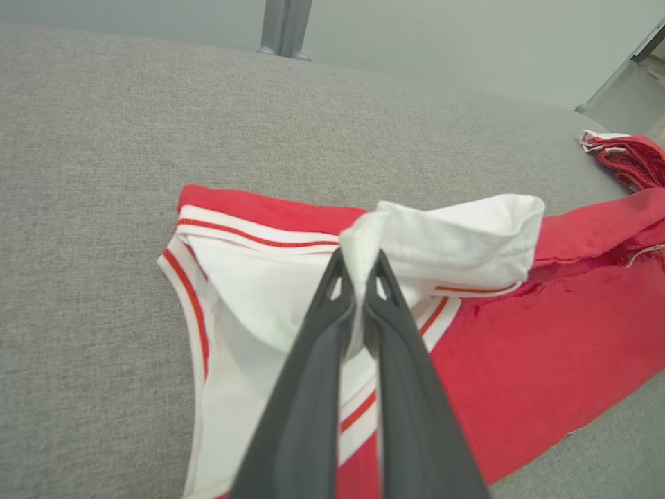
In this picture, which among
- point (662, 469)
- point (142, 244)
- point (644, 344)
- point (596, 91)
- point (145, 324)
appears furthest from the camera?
point (596, 91)

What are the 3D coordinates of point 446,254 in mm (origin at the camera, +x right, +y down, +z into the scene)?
(38, 2, 108)

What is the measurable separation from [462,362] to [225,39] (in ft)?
2.05

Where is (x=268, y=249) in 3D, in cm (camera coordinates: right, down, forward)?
(-3.2, 0.0, 17.2)

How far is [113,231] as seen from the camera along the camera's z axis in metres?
0.18

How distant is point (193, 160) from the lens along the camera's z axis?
22.1cm

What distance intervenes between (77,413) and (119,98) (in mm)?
205

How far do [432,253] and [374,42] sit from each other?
0.69 meters

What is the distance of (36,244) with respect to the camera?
16.6cm

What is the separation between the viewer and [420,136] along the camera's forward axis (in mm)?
314

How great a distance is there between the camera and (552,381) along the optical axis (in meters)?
0.21

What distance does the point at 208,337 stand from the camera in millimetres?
163

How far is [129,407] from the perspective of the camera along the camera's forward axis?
14.3cm

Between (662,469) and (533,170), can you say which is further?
(533,170)

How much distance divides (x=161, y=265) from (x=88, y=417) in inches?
2.85

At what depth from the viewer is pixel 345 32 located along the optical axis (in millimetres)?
620

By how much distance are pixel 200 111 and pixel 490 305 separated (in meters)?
0.25

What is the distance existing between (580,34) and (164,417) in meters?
1.13

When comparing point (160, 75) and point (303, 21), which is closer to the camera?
point (160, 75)

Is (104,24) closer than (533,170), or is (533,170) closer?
(533,170)

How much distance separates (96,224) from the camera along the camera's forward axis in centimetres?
18.0

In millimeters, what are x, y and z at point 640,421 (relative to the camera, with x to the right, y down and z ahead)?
(218, 123, 222)

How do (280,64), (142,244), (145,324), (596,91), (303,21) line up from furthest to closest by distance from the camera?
(596,91), (303,21), (280,64), (142,244), (145,324)
